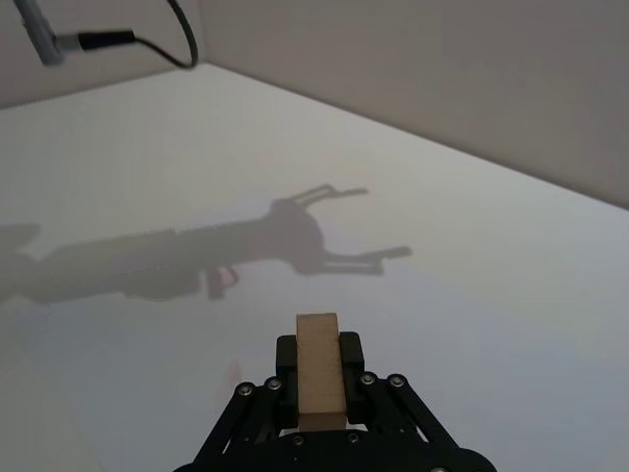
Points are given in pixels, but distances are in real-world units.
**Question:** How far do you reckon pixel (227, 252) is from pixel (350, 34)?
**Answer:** 0.317 m.

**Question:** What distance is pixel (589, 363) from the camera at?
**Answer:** 0.228 m.

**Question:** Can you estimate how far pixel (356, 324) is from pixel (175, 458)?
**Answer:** 0.120 m.

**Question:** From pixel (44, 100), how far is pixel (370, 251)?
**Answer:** 0.509 m.

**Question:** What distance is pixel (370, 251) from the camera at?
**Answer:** 0.301 m.

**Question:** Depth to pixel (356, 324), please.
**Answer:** 0.248 m.

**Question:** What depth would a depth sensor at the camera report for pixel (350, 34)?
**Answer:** 0.473 m.

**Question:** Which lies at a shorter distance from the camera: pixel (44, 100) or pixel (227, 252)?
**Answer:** Pixel (227, 252).

